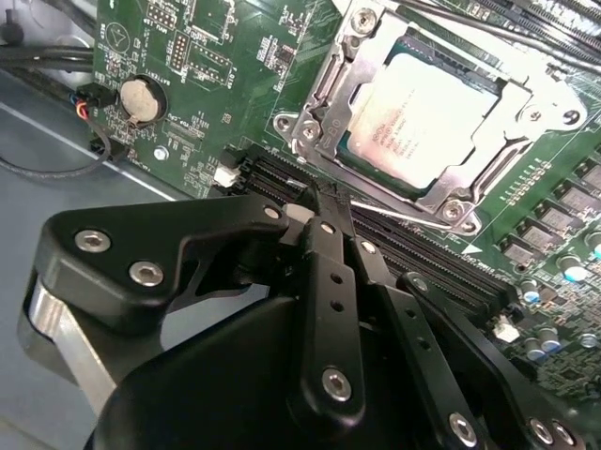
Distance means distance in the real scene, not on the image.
Can you estimate how far the spot at x=36, y=16 is from the spot at x=377, y=94? Round it.
Roughly 18 centimetres.
what depth is the spot at x=500, y=270 at
Round it.
Roughly 17 centimetres.
Depth reading at the spot at x=283, y=300? Round it.
Roughly 9 centimetres.
Distance from camera: which is greater, the spot at x=129, y=216 or the spot at x=36, y=16?
The spot at x=36, y=16.
What's the z-distance of the spot at x=552, y=382 from the camera? Round it.
Roughly 20 centimetres.
